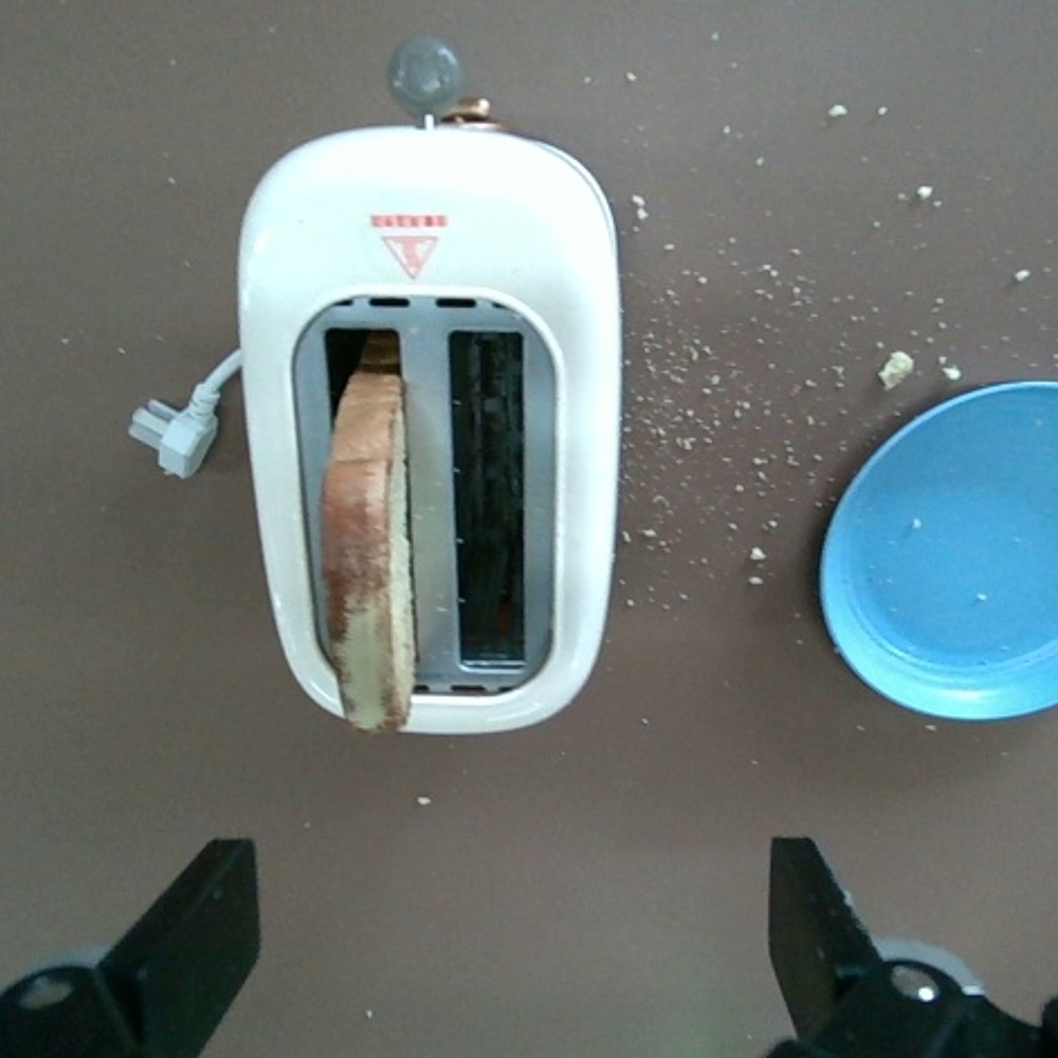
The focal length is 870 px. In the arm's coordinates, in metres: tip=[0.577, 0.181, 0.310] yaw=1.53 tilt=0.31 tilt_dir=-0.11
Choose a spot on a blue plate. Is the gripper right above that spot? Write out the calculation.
Blue plate: pixel (1009, 542)
Going straight down, the gripper lands at: (549, 535)
Gap right in the picture ≈ 0.245 m
Gap up in the picture ≈ -0.075 m
Picture right, in the arm's axes = (cos(yaw), sin(yaw)) = (cos(1.53), sin(1.53)) = (0.041, 0.999)
Picture up, in the arm's axes = (-sin(yaw), cos(yaw)) = (-0.999, 0.041)
Move = gap right × picture right + gap up × picture up = 0.245 × (0.041, 0.999) + (-0.075) × (-0.999, 0.041) = (0.085, 0.242) m
New position = tip + move = (0.577, 0.181) + (0.085, 0.242) = (0.662, 0.423) m
Length of the move = √(0.085² + 0.242²) = 0.256 m
Lined up (within 0.02 m)? 0.256 ≥ 0.02, so no
